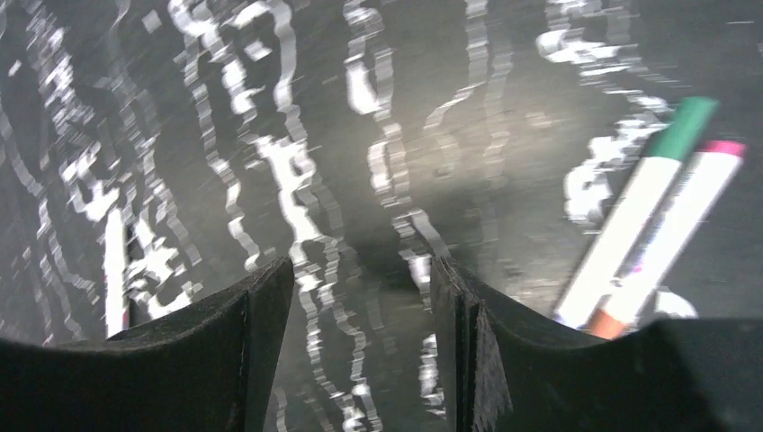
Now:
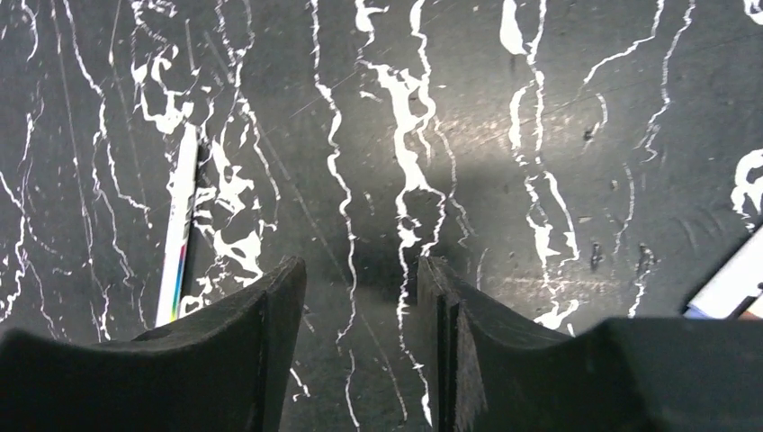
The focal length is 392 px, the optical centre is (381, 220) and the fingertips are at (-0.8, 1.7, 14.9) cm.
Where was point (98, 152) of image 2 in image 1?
[43, 244]
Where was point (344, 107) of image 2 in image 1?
[237, 178]
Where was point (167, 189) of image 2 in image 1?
[102, 269]
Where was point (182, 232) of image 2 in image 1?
[121, 302]
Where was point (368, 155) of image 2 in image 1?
[262, 216]
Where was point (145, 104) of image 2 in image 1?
[78, 197]
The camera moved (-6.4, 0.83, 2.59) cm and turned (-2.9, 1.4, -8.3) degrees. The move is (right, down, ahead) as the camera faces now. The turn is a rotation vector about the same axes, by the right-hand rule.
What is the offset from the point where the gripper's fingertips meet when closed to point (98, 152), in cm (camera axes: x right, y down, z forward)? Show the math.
In image 1: (43, 244)
Lens distortion: small
Corrected for the turn = (43, 244) rotated by (2.9, -1.4, 8.3) degrees = (27, 174)
Shift in x = 27 - 98 = -71 px
Pixels from centre = 27 - 381 = -354 px
Depth = (focal length · move right - pixels from centre · move ahead) / shift = (392 · (-6.4) - (-354) · 2.59) / (-71) = (-2508.8 - (-916.86)) / (-71) = -1591.94 / (-71) = 22.4 cm
Right of the camera ≈ -16.4 cm
Down from the camera ≈ -3.9 cm
Offset = (right, down, depth) - fingertips = (-16.4, -3.9, 22.4) - (-0.8, 1.7, 14.9) = (-15.6, -5.6, 7.5) cm
Would the fingertips close on that exact spot? no
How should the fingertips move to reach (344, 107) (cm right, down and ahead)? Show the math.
In image 1: (237, 178)
Lens distortion: small
Corrected for the turn = (237, 178) rotated by (2.9, -1.4, 8.3) degrees = (234, 136)
Shift in x = 234 - 344 = -110 px
Pixels from centre = 234 - 381 = -147 px
Depth = (focal length · move right - pixels from centre · move ahead) / shift = (392 · (-6.4) - (-147) · 2.59) / (-110) = (-2508.8 - (-380.73)) / (-110) = -2128.07 / (-110) = 19.3 cm
Right of the camera = (x - centre x) · depth / focal length = (344 - 381) · 19.3 / 392 = -1.8 cm
Down from the camera = (y - centre y) · depth / focal length = (107 - 220) · 19.3 / 392 = -5.6 cm
Offset = (right, down, depth) - fingertips = (-1.8, -5.6, 19.3) - (-0.8, 1.7, 14.9) = (-1.0, -7.3, 4.4) cm
Would the fingertips close on that exact spot? no
